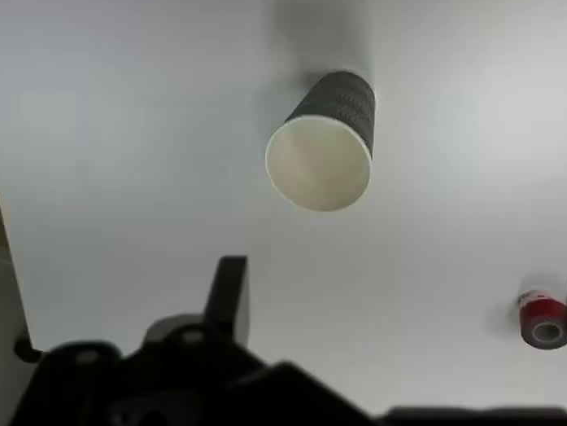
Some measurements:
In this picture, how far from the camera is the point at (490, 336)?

Around 71.0 cm

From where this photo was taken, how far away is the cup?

Around 55.6 cm

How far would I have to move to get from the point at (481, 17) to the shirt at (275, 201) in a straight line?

I'd need a view that shows the shirt, and this one doesn't.

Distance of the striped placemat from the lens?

I can't spot any striped placemat.

